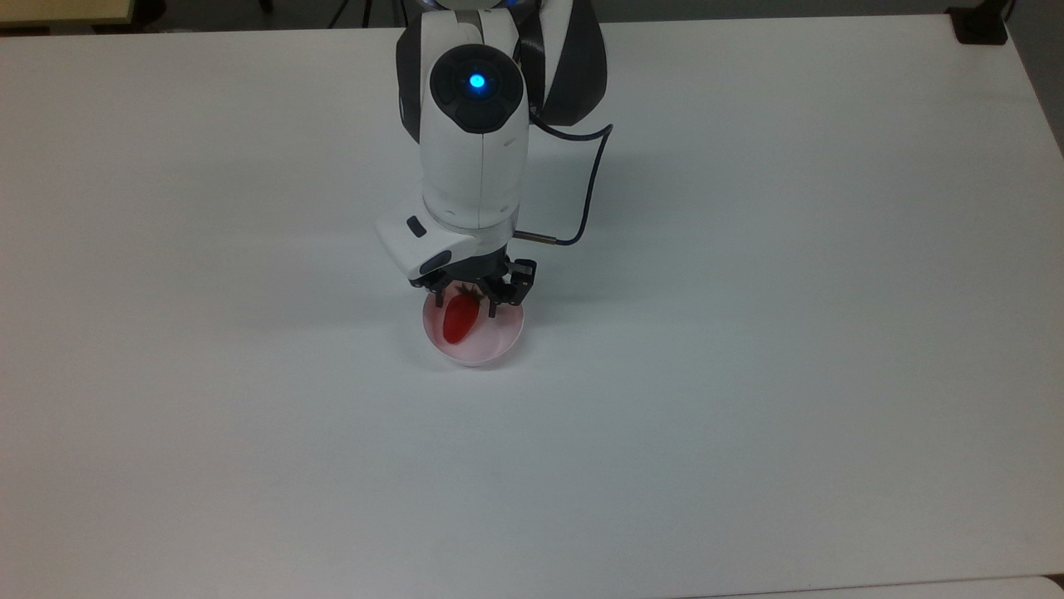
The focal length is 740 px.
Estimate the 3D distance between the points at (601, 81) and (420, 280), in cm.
29.0
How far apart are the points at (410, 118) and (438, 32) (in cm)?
7.1
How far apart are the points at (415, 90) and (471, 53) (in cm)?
6.9
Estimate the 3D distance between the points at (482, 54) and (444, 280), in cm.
28.4
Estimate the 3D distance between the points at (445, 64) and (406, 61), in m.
0.075
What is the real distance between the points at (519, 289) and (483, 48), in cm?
28.9
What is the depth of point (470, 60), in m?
0.539
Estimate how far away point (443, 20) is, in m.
0.600
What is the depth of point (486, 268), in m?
0.707
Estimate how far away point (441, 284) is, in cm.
77.8
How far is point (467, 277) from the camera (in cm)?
71.7
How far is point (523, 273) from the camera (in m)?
0.759
